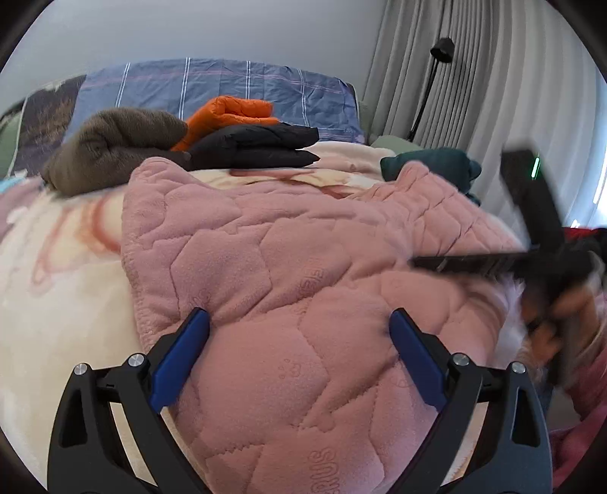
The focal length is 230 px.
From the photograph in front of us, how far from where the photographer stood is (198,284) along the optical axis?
0.113 meters

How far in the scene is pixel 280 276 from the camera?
128 millimetres

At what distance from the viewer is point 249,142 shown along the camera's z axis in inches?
15.76

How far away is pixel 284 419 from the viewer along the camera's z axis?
0.245 feet

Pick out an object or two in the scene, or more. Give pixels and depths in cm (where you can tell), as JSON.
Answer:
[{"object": "dark teal garment", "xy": [432, 167]}, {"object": "blue striped pillow", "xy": [227, 87], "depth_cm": 87.1}, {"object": "pink quilted fleece garment", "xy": [303, 273], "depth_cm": 13.2}, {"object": "black floor lamp", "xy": [442, 48]}, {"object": "black padded jacket", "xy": [254, 145], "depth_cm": 41.0}, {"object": "bed", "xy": [57, 304]}]

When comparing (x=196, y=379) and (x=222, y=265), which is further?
(x=222, y=265)

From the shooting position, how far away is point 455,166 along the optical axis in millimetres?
484

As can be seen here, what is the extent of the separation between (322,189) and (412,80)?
141.4 centimetres

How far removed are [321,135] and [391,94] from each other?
2.429ft

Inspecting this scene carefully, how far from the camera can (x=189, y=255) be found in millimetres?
117

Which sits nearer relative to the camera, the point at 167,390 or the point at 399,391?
the point at 167,390

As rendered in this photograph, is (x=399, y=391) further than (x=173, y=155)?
No

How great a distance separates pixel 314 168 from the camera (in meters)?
0.446

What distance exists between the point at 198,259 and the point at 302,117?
3.769ft

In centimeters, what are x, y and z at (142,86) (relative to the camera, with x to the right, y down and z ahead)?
(-70.1, -70.6, 66.9)

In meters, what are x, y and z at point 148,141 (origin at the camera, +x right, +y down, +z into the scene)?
(-0.284, -0.195, 0.338)

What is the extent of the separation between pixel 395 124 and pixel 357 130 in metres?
0.380

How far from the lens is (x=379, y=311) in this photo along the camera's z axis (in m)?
0.121
